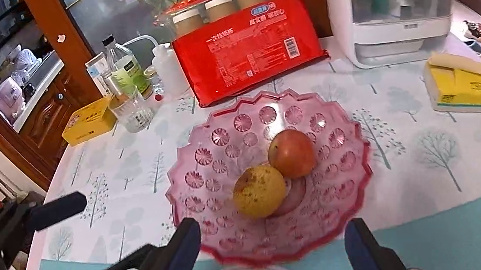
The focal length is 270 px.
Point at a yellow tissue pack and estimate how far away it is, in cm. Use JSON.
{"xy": [463, 90], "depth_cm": 36.1}
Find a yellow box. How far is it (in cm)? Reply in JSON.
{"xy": [89, 120], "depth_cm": 57.5}
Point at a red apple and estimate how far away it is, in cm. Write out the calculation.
Position in the image: (292, 154)
Opposite edges: (274, 137), (312, 171)
Size in pixels = sqrt((312 - 274)**2 + (171 - 137)**2) = 51 px
Physical size ~ 7.0 cm
Depth = focal length * physical size / size in pixels = 270 * 7.0 / 51 = 37.1 cm
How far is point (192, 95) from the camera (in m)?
0.594
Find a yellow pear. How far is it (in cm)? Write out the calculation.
Position in the image: (259, 192)
Opposite edges: (243, 215), (275, 170)
Size in pixels = sqrt((275 - 243)**2 + (215 - 170)**2) = 55 px
Physical size ~ 7.0 cm
Depth = focal length * physical size / size in pixels = 270 * 7.0 / 55 = 34.4 cm
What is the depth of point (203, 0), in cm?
44.9
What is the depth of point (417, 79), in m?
0.467
